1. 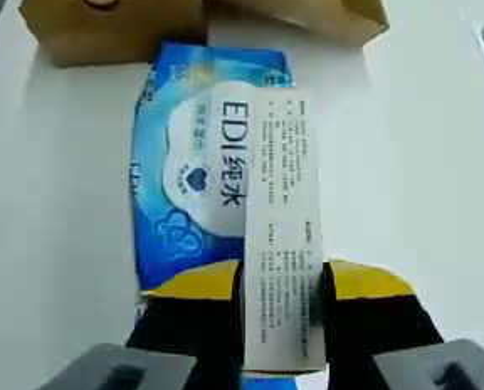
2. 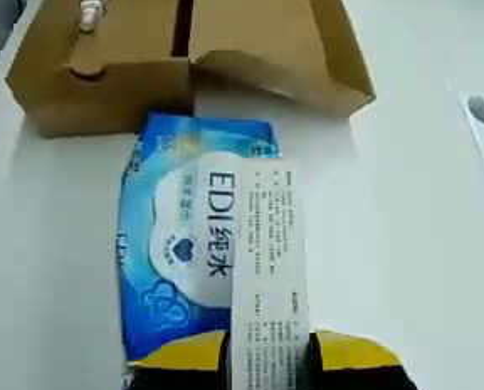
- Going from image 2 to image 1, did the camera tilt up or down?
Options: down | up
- down
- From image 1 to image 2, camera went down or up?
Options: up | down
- up
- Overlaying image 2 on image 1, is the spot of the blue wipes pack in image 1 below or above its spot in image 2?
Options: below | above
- above
